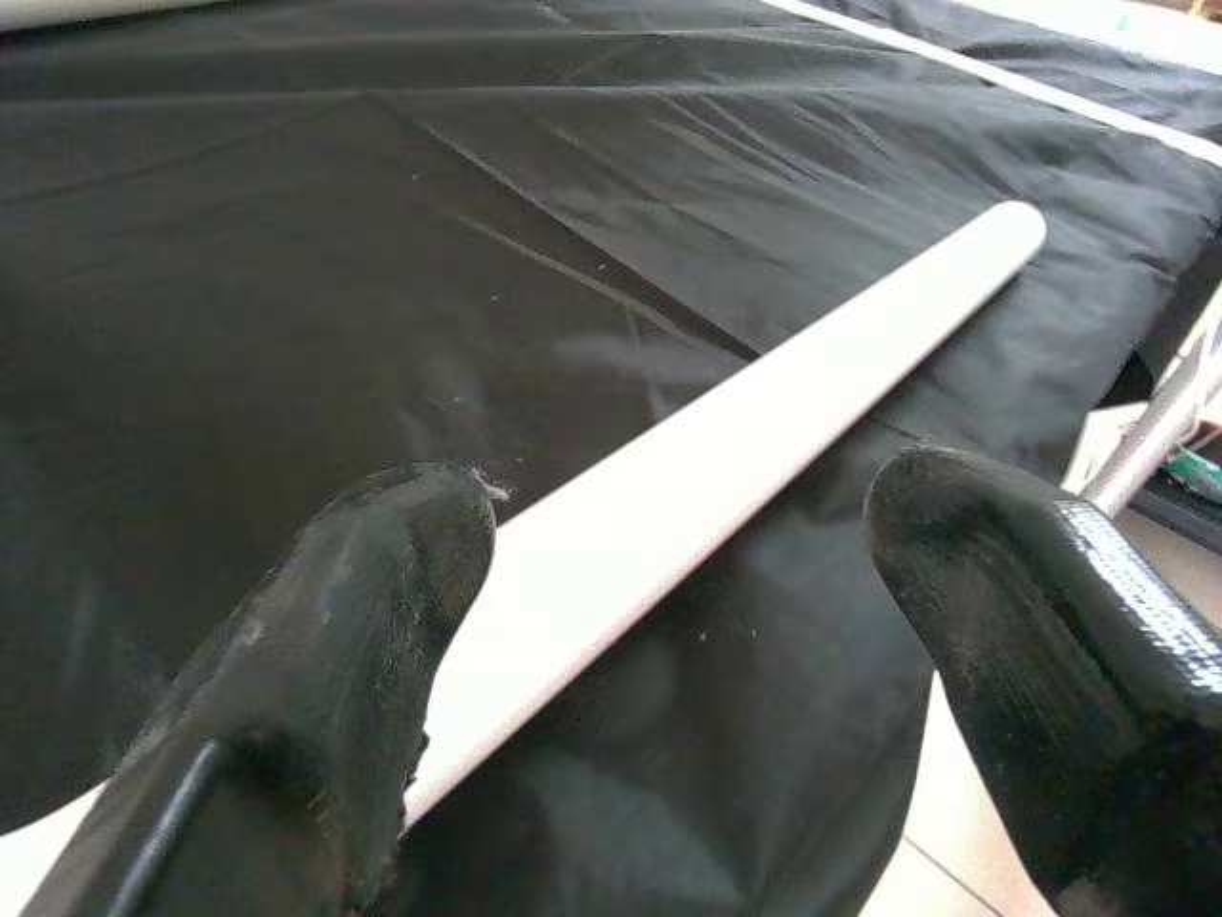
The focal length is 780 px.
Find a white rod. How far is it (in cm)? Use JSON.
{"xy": [764, 411], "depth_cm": 22.2}
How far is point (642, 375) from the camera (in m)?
0.247
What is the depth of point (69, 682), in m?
0.155
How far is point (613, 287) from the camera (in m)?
0.283
